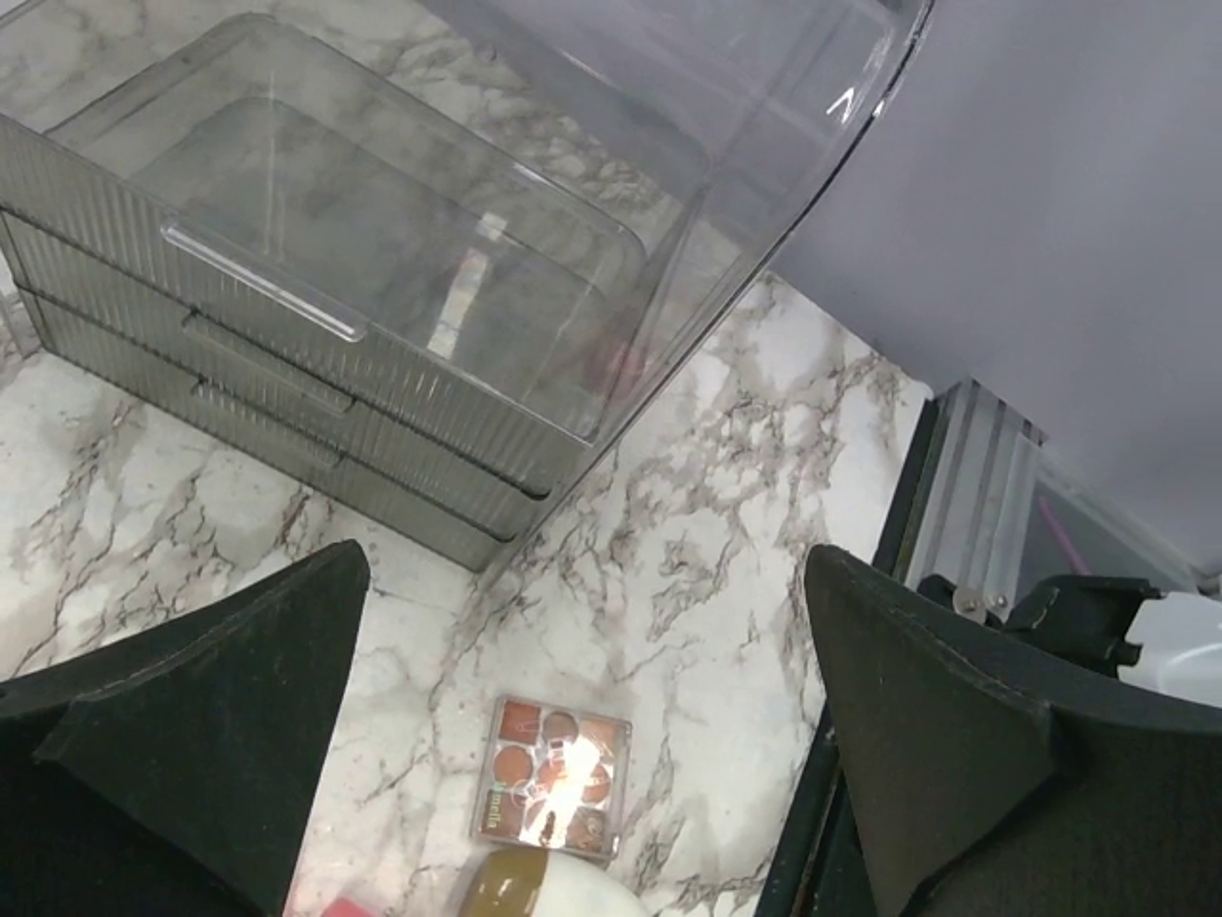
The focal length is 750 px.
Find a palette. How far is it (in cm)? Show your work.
Pixel: (558, 759)
Opposite edges: (485, 765), (622, 790)
Apparent size = sqrt((622 - 485)^2 + (790 - 765)^2) = 139 px
Real size: about 7.0 cm
Distance from the camera = focal length * real size / apparent size = 750 * 7.0 / 139 = 37.8 cm
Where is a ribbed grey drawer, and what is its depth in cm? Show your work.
Pixel: (83, 342)
Opposite edges: (32, 315), (493, 555)
Apparent size = sqrt((493 - 32)^2 + (555 - 315)^2) = 520 px
Real size: about 24.0 cm
Distance from the camera = focal length * real size / apparent size = 750 * 24.0 / 520 = 34.6 cm
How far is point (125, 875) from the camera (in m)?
0.077
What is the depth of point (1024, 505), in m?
0.605
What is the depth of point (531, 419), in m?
0.283
